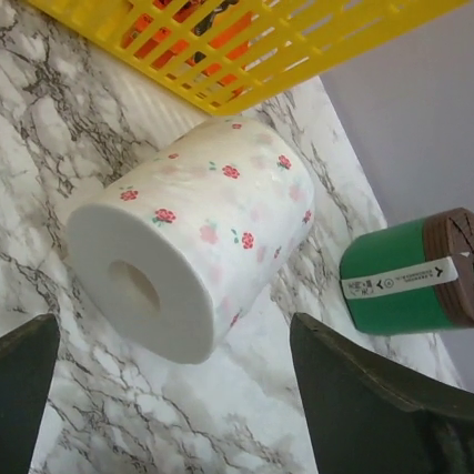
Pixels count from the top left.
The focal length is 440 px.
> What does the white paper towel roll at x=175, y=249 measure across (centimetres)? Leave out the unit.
9.2
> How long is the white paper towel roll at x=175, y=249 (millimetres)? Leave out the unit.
153
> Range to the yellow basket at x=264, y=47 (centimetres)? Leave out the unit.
27.9
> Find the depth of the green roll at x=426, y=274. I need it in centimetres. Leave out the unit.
36.7
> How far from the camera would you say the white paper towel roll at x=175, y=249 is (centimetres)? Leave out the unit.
19.1
